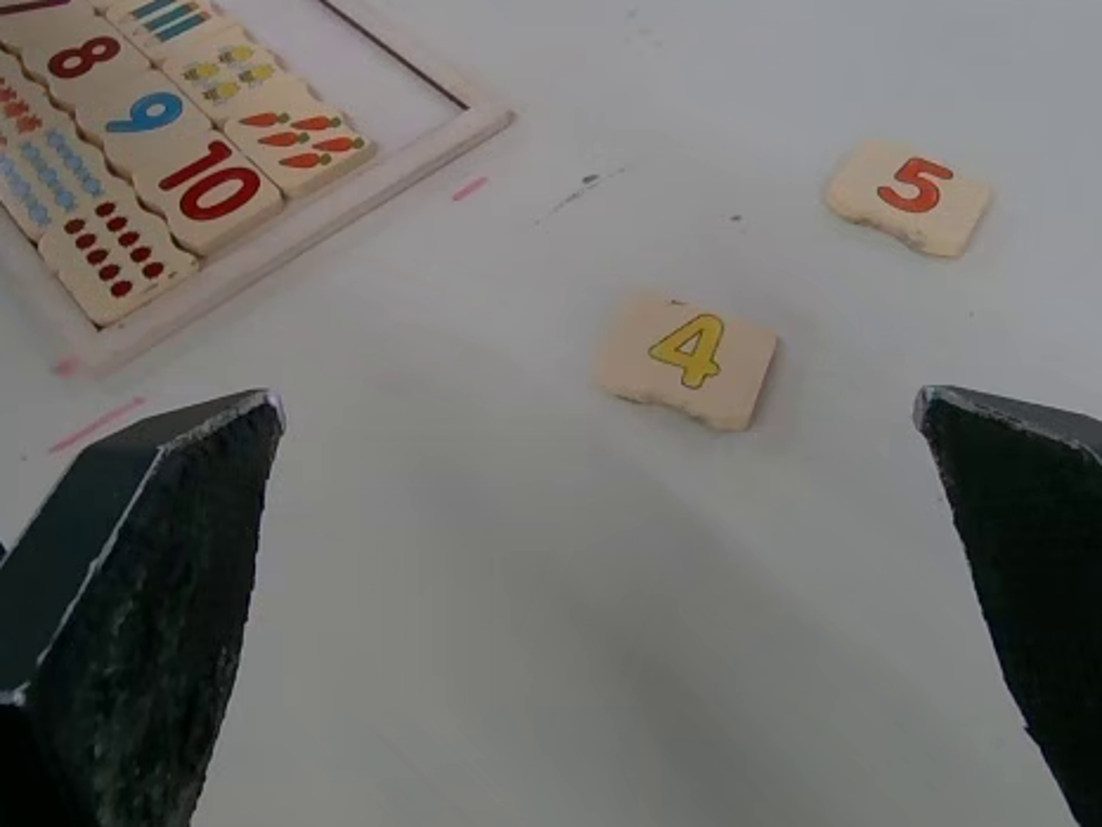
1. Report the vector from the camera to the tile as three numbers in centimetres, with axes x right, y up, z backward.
[3.7, 0.1, -20.5]
